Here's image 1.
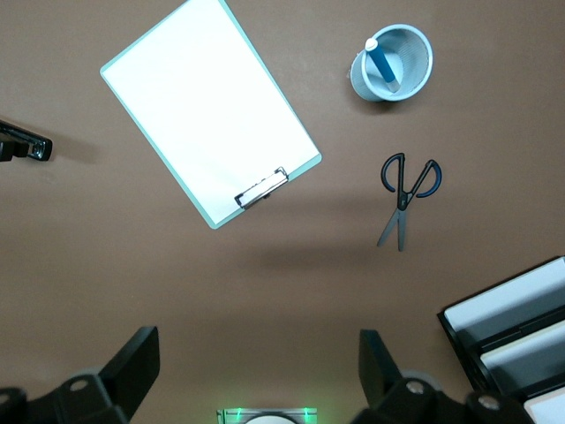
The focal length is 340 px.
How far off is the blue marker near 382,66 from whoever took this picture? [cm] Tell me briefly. Looks like 45.4 centimetres.
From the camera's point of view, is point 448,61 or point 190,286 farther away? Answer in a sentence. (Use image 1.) I'd go with point 190,286.
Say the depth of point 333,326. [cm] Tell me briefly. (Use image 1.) 62.0 centimetres or so.
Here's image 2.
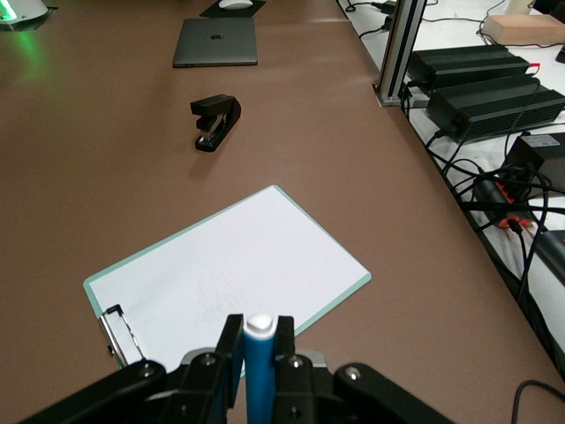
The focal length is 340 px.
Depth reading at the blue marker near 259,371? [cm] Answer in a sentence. It's 15.3 centimetres away.
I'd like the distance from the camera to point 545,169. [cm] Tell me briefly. Somewhere near 51.6 centimetres.
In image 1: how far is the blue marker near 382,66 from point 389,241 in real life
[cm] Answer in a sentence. They're about 27.9 centimetres apart.
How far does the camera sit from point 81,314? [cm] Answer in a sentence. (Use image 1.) Point 81,314 sits about 63.0 centimetres away.
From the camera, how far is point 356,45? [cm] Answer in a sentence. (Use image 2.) Point 356,45 sits about 95.8 centimetres away.
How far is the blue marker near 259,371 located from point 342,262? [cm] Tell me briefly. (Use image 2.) roughly 32.7 centimetres
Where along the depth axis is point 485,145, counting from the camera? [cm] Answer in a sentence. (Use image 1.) The depth is 54.0 centimetres.
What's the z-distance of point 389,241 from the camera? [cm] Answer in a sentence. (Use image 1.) The depth is 58.1 centimetres.
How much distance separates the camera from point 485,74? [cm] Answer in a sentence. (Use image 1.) It's 51.7 centimetres away.
